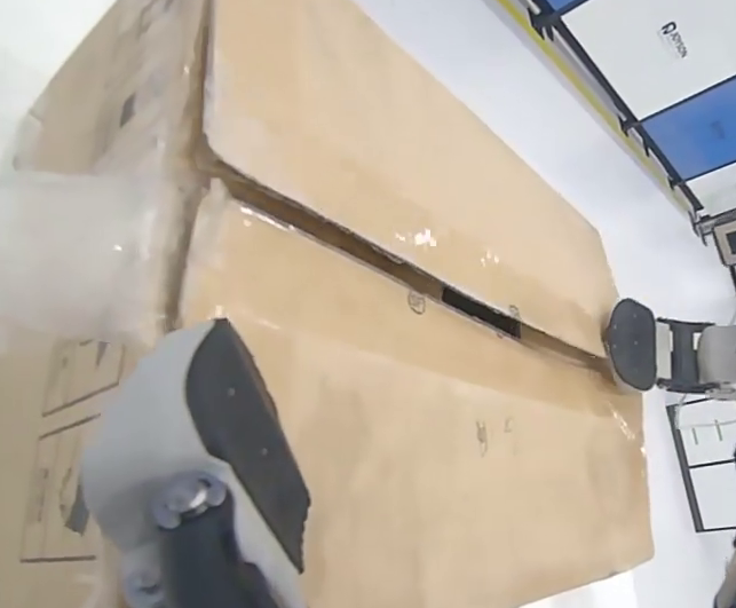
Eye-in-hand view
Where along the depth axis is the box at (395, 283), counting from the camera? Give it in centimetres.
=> 20.2
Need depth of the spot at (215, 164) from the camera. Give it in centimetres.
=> 15.7
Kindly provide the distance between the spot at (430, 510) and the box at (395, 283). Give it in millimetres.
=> 81
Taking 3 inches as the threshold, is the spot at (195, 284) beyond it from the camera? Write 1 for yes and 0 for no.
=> 1
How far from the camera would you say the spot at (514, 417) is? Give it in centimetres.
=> 23.1
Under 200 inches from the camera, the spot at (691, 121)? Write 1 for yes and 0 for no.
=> 1
